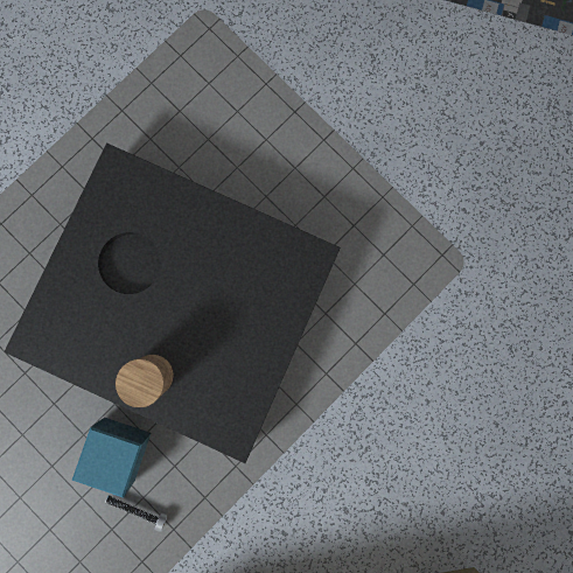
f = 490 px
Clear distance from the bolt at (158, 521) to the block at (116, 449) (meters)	0.013
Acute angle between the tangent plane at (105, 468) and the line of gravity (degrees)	90
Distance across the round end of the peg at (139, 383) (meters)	0.027
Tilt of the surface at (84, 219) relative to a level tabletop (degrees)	0
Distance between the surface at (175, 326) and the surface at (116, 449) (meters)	0.087
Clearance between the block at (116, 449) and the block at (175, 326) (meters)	0.017
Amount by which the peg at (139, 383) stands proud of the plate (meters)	0.040
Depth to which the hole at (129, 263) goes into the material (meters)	0.008
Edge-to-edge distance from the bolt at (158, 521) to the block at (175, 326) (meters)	0.061
